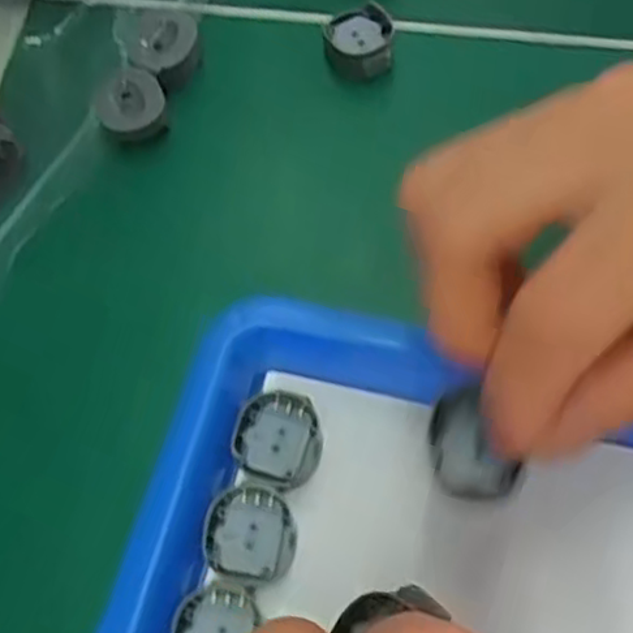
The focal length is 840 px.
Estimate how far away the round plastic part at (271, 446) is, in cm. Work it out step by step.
Endpoints: (280, 389), (280, 491)
Physical span ~ 3.1 cm
Span in the image = 491 - 389 = 102 px
Depth = focal length * physical span / span in the image = 840 * 3.1 / 102 = 25.5 cm
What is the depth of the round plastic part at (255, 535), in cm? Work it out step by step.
Endpoints: (250, 484), (250, 586)
Physical span ~ 3.0 cm
Span in the image = 586 - 484 = 102 px
Depth = focal length * physical span / span in the image = 840 * 3.0 / 102 = 24.7 cm
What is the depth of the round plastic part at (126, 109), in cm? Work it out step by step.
Endpoints: (131, 67), (131, 143)
Physical span ~ 2.7 cm
Span in the image = 143 - 67 = 76 px
Depth = focal length * physical span / span in the image = 840 * 2.7 / 76 = 29.8 cm
